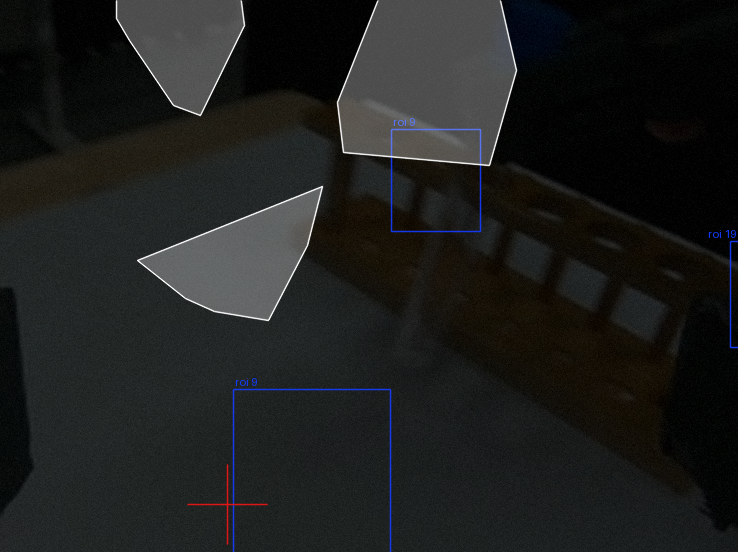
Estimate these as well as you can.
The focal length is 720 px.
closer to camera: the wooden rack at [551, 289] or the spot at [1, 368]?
The spot at [1, 368].

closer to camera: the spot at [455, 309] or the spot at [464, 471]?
The spot at [464, 471].

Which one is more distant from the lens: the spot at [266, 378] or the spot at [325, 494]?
The spot at [266, 378].

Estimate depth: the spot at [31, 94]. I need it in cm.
Roughly 201.3 centimeters.

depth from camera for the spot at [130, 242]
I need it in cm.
Roughly 40.7 centimeters.

